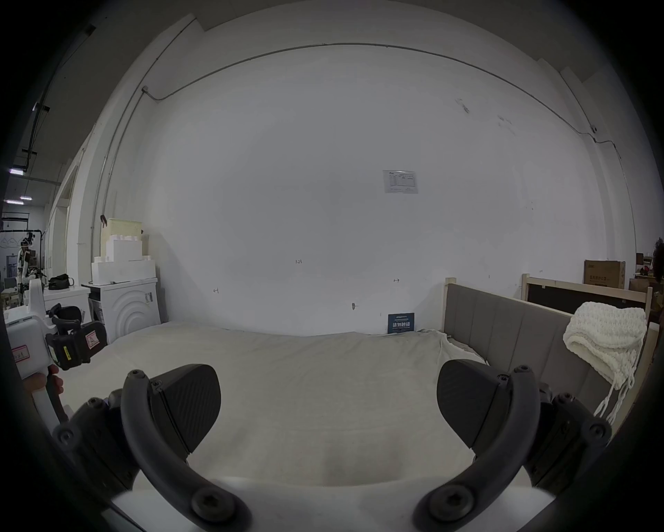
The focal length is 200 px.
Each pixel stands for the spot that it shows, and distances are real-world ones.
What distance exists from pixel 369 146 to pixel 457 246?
89.7 cm

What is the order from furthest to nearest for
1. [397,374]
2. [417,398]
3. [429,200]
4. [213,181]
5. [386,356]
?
1. [213,181]
2. [429,200]
3. [386,356]
4. [397,374]
5. [417,398]

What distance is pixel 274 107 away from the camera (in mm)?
1189

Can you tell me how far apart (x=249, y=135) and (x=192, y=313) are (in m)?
1.47

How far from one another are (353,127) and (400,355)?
1447 millimetres

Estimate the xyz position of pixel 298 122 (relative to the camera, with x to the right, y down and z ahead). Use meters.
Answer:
(-0.249, -1.063, 1.183)

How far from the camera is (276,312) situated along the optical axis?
4.056ft

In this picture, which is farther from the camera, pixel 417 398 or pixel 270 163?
pixel 270 163

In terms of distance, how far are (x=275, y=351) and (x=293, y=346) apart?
10.9 cm

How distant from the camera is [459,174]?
1.12m

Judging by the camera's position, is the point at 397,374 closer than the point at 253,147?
Yes

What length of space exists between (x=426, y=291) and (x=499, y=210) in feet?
2.93

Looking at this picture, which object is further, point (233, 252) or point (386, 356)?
point (233, 252)

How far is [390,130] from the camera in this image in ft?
3.75

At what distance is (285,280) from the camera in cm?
122.7

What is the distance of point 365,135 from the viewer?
115.7 centimetres

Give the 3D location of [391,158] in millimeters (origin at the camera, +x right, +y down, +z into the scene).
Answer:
(396, -727, 1154)

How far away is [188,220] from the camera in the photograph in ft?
4.16

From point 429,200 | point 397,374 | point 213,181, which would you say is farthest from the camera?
point 213,181

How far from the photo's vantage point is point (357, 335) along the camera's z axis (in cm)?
115.5

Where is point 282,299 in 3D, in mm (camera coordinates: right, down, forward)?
(-323, 212, 1232)

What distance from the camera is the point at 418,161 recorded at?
1141 millimetres

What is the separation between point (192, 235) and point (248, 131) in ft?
3.01
